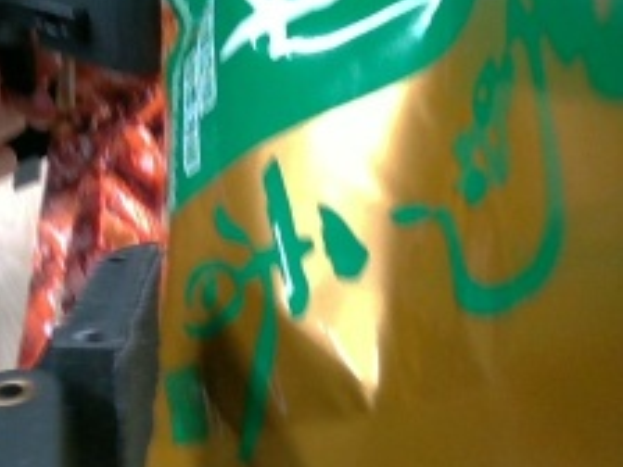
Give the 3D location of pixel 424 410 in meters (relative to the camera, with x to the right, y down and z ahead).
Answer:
(0.012, 0.020, 0.070)

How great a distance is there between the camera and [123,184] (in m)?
0.159

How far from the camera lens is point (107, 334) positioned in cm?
7.4

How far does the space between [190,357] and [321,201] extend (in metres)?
0.030

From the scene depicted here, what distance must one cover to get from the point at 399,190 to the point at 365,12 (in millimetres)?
23

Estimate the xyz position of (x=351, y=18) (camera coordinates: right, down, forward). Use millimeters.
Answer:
(5, -27, 78)

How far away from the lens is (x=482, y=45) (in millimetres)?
68

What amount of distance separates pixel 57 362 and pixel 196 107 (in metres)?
0.058

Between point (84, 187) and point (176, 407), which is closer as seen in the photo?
point (176, 407)

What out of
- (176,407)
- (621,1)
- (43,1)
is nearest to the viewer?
(621,1)

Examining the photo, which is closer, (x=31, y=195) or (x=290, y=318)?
(x=290, y=318)

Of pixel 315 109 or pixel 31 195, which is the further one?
pixel 31 195

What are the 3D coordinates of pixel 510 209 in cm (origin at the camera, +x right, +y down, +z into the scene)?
(2.0, -0.2, 6.6)

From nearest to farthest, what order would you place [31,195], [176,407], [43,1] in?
1. [176,407]
2. [43,1]
3. [31,195]

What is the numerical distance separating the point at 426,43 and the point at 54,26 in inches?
4.69

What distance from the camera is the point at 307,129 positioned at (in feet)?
0.255

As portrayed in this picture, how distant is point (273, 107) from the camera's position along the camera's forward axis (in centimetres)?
8.1

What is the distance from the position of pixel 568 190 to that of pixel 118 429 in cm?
5.5

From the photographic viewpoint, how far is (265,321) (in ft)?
0.254

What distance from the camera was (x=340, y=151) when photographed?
75 millimetres

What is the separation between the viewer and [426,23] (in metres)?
0.072

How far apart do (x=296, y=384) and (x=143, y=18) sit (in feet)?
0.354

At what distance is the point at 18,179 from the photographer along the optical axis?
1.409 ft
